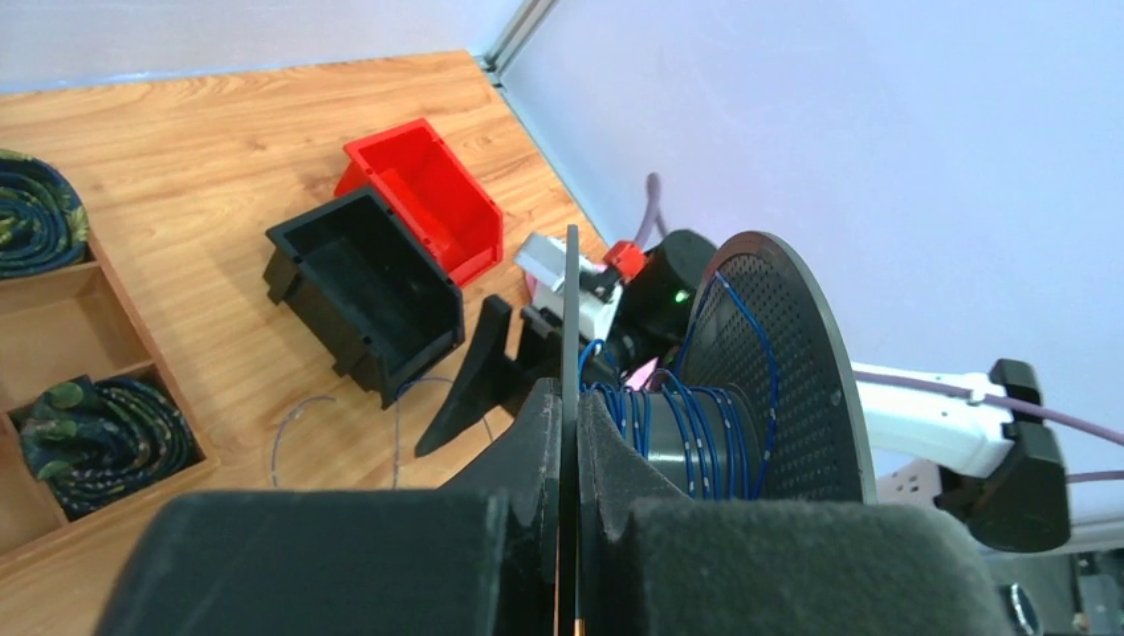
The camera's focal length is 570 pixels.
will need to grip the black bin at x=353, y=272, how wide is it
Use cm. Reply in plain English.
To fit around the black bin at x=353, y=272, the fingers should spread 18.1cm.

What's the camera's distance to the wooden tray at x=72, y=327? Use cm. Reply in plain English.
The wooden tray at x=72, y=327 has a depth from the camera of 42.7cm.

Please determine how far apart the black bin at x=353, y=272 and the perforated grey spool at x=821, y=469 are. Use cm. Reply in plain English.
A straight line from the black bin at x=353, y=272 to the perforated grey spool at x=821, y=469 would be 55.2cm long.

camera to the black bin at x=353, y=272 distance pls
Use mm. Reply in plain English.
The black bin at x=353, y=272 lies at roughly 595mm from the camera.

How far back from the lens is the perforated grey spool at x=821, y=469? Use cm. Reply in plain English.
The range from the camera to the perforated grey spool at x=821, y=469 is 13.1cm.

